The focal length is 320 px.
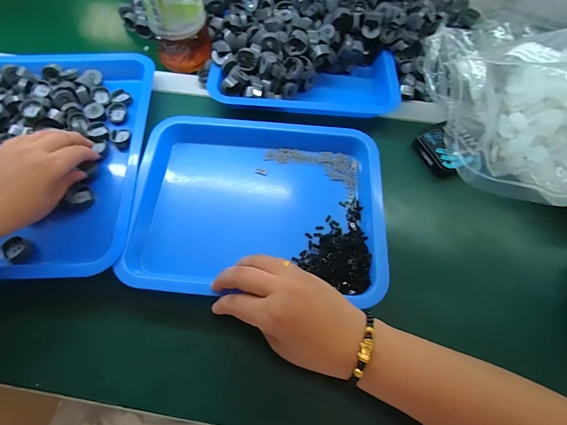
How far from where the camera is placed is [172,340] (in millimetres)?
317

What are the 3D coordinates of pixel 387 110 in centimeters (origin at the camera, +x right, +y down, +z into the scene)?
(13.7, -13.6, 44.0)

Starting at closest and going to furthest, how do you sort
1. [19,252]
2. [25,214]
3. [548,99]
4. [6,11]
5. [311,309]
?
[311,309] < [25,214] < [19,252] < [548,99] < [6,11]

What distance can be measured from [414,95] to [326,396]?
415 millimetres

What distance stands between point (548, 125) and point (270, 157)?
0.339 meters

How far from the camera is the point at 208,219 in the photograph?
0.388 meters

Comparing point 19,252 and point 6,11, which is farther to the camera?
point 6,11

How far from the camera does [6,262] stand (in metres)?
0.322

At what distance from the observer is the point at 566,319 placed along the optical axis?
35.1cm

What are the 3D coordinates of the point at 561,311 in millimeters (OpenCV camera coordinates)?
(288, 103, 356)

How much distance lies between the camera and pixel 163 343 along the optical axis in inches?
12.40

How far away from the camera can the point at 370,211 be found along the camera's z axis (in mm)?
372

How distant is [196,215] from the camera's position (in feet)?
1.263

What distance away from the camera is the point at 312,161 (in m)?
0.425

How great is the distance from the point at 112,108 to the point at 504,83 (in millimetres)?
526

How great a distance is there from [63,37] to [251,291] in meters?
1.368

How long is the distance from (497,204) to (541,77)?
15.8 cm

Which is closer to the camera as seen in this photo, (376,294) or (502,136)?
(376,294)

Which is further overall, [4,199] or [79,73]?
[79,73]

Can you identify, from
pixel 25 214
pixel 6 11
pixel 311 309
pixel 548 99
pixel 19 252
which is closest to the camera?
pixel 311 309

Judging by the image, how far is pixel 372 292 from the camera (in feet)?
1.068

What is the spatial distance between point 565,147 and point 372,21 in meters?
0.287

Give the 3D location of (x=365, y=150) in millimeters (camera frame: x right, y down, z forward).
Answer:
(100, -76, 403)
